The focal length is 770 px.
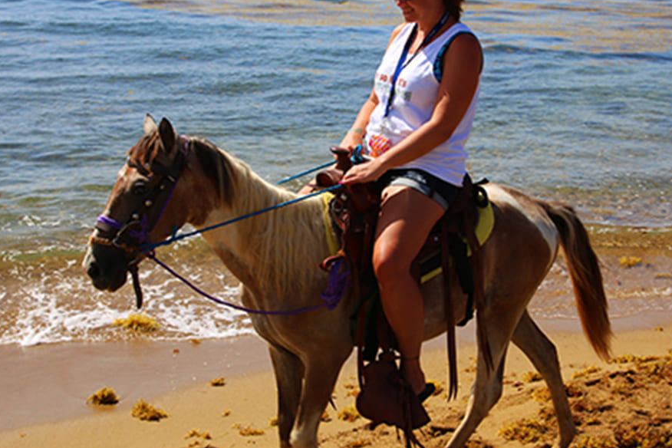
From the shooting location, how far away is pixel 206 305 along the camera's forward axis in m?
7.27

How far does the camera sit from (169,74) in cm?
1764

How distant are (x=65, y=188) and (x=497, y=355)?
7.48 m

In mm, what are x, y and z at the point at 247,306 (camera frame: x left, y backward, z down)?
(458, -4020, 423)

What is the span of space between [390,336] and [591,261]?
1.70 metres

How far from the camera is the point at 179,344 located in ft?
21.4

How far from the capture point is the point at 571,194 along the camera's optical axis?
10587mm

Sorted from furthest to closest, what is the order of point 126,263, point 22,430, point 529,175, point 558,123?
point 558,123 > point 529,175 > point 22,430 > point 126,263

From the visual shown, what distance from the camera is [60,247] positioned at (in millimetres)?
8483

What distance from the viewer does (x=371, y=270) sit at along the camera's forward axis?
389 cm

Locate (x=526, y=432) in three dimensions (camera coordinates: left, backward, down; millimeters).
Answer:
(-1220, -5031, 1327)

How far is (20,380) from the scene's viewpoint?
594 centimetres

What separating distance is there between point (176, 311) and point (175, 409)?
1684 mm

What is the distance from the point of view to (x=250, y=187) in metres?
3.76

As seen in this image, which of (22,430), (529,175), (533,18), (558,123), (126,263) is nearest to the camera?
(126,263)

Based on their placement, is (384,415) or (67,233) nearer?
(384,415)

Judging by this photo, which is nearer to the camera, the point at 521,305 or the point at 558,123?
the point at 521,305

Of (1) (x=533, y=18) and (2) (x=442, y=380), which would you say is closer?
(2) (x=442, y=380)

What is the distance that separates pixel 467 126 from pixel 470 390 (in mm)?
2694

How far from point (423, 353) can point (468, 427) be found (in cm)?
195

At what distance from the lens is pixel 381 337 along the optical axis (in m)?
3.92

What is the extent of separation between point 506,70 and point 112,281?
1726 cm

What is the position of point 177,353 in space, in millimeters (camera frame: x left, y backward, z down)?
(1293, -6377, 1049)
